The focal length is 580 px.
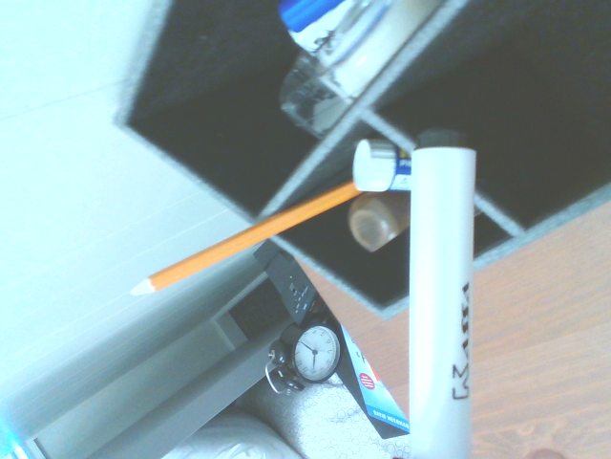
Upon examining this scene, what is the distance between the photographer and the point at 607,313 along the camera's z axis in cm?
26.5

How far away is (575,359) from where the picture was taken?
0.289 m

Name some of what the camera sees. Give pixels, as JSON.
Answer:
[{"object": "divider", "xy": [496, 213]}, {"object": "pencil", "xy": [259, 234]}, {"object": "black cap", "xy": [441, 141]}, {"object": "marker", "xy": [441, 316]}, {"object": "glue stick", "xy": [371, 167]}]

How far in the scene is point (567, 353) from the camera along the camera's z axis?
290mm
